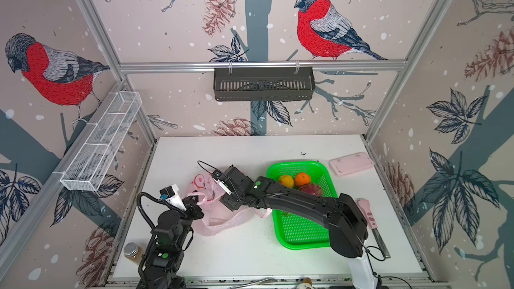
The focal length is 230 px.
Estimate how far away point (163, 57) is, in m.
0.956
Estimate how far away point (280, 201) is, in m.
0.588
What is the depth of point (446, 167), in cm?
76.5
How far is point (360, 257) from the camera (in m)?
0.526
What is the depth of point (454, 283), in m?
0.771
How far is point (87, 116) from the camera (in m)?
0.814
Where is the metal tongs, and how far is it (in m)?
(261, 280), 0.780 m
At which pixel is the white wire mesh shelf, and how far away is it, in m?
(96, 149), 0.776 m
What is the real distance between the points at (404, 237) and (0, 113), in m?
1.317
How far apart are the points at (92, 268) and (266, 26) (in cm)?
110.5
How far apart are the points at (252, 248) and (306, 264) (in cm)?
20.4
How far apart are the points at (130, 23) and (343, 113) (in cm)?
103.7
